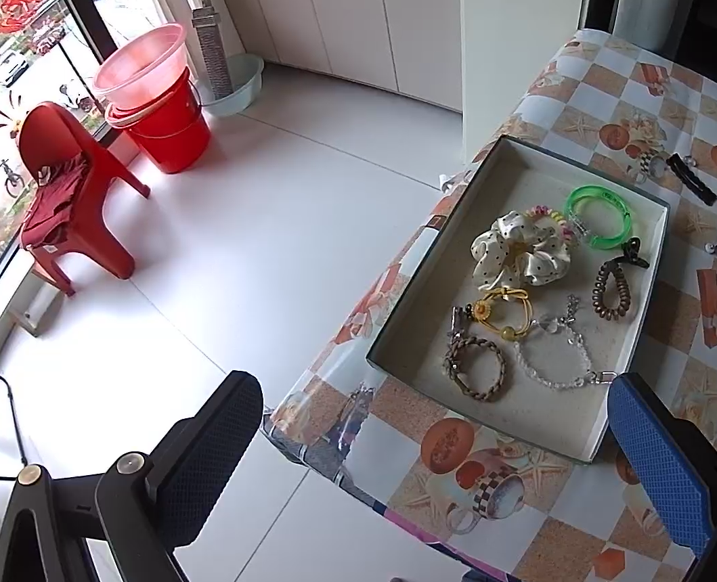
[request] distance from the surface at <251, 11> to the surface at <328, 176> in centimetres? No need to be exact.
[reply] 76 cm.
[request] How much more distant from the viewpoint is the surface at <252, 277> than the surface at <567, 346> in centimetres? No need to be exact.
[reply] 81 cm.
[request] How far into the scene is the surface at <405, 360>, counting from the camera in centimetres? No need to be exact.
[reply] 38 cm.
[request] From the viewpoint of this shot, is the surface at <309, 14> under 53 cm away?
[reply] Nope.
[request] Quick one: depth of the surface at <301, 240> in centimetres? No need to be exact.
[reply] 118 cm.
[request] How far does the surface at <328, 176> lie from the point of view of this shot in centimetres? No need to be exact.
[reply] 125 cm.
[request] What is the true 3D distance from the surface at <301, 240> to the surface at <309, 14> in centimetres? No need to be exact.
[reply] 75 cm.
